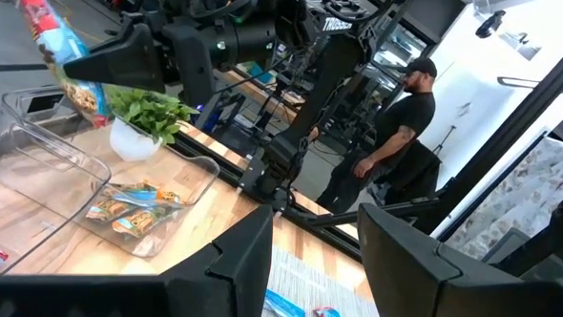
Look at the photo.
depth from camera for the point at (x=45, y=214)
Use m. Leave out the unit.
=> 0.39
Which of the person at (x=392, y=134) and the point at (x=410, y=221) is the camera farther from?
=> person at (x=392, y=134)
What is the distance between the camera and the point at (x=91, y=77) (m)? Leave out the unit.
=> 0.28
